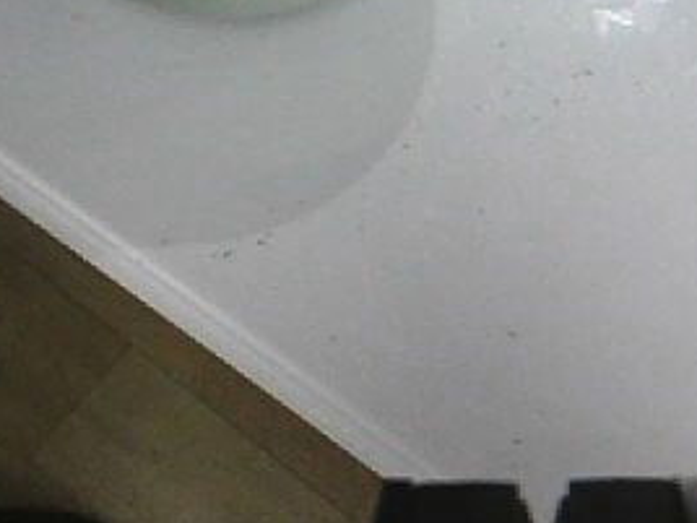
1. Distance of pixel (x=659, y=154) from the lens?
~35.7 cm.
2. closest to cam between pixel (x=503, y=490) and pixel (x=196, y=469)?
Pixel (x=503, y=490).
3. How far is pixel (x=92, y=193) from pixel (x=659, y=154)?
~15.9 cm.
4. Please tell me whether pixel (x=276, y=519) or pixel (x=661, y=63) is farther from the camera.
Pixel (x=276, y=519).
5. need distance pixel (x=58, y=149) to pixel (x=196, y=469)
~86.6 cm.
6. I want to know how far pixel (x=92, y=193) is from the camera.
~36.8 cm.
